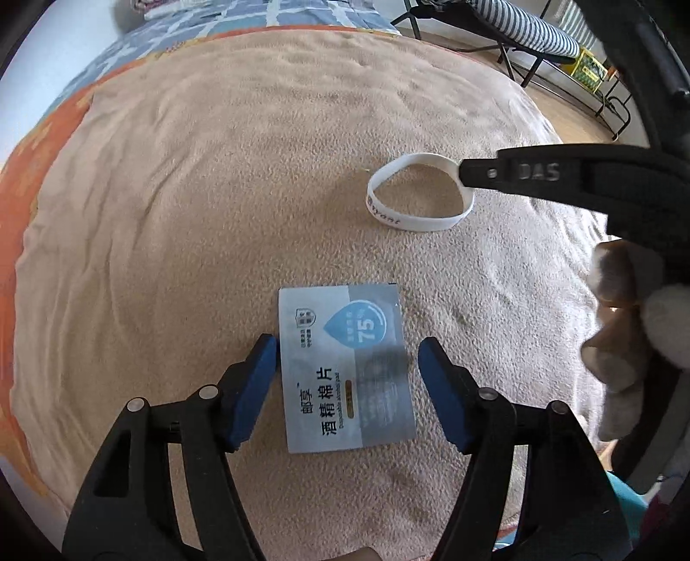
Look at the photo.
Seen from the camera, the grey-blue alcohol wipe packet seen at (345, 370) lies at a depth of 11cm.
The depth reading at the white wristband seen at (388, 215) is 14cm.
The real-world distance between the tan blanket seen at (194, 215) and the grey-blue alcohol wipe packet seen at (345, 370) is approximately 12cm.
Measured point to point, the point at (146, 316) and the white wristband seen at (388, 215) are 14cm apart.
